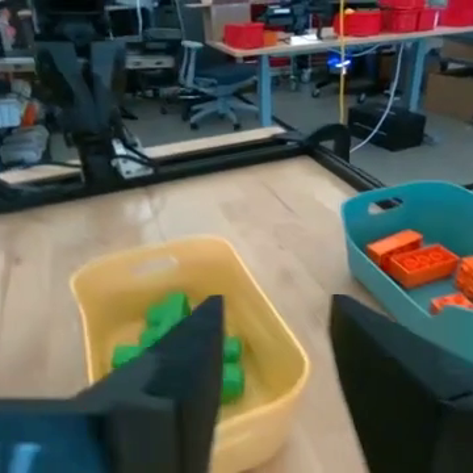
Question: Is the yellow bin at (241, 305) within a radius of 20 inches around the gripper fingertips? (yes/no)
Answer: yes

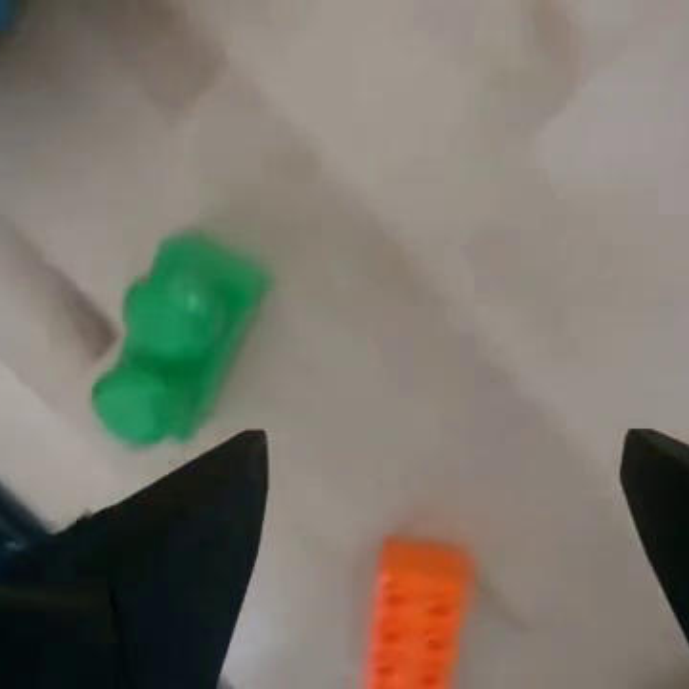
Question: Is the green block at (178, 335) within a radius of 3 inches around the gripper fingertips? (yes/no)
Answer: no

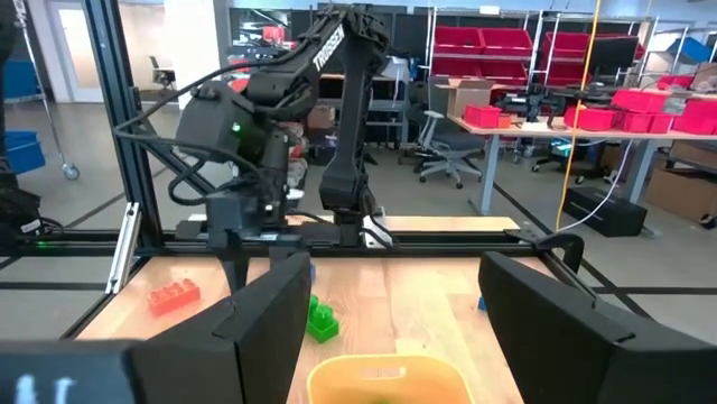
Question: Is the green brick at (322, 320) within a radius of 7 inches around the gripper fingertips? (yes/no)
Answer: no

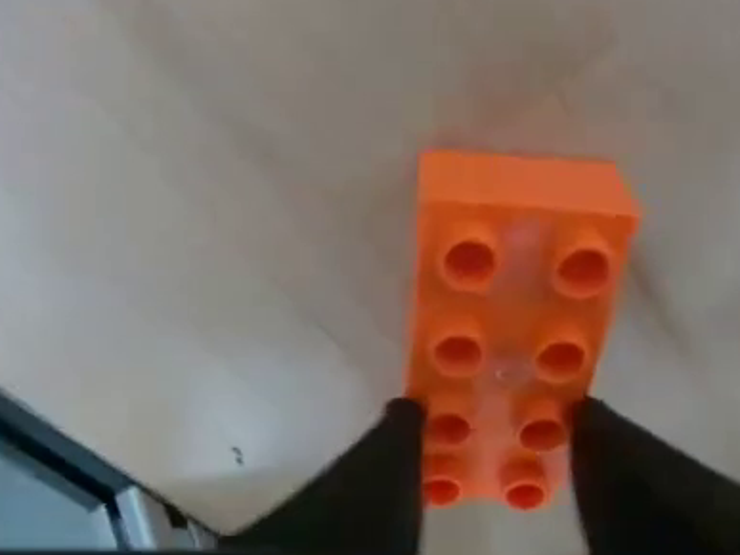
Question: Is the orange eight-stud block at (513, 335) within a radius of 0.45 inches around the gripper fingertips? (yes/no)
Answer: no

